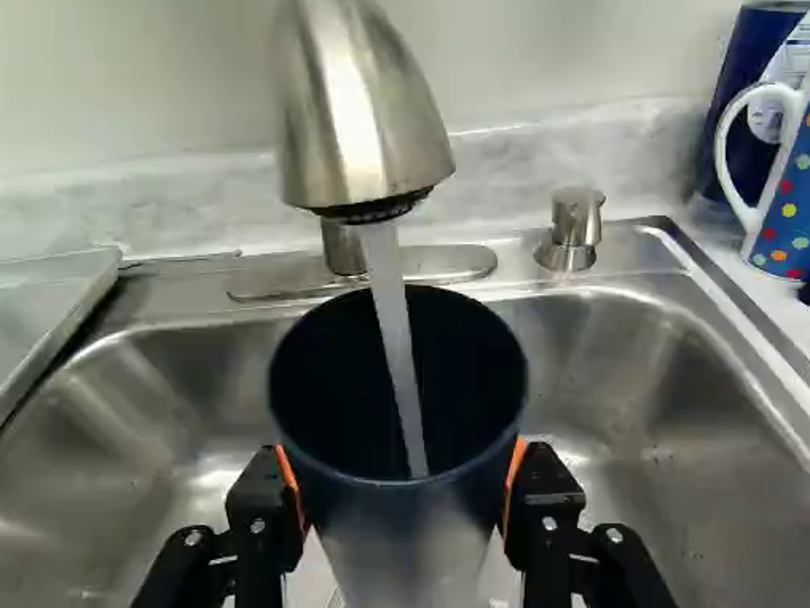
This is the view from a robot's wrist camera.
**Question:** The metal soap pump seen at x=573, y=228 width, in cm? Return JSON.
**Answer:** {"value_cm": 4.2}

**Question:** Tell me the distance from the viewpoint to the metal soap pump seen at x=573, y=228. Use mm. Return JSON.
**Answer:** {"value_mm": 335}

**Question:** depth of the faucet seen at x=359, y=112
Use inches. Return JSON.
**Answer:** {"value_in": 3.7}

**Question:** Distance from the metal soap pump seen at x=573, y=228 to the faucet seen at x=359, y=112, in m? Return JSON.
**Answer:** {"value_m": 0.294}

